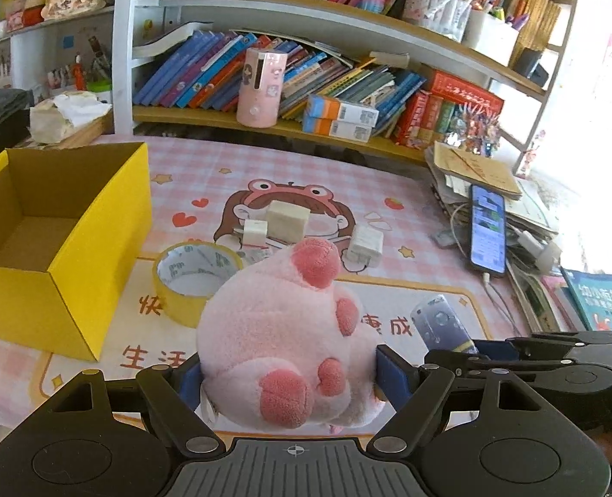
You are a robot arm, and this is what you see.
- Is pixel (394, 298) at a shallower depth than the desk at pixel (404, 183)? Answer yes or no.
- Yes.
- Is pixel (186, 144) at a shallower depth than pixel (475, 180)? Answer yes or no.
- No.
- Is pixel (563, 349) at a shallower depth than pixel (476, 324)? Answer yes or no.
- Yes.
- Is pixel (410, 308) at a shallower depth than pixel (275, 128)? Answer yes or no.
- Yes.
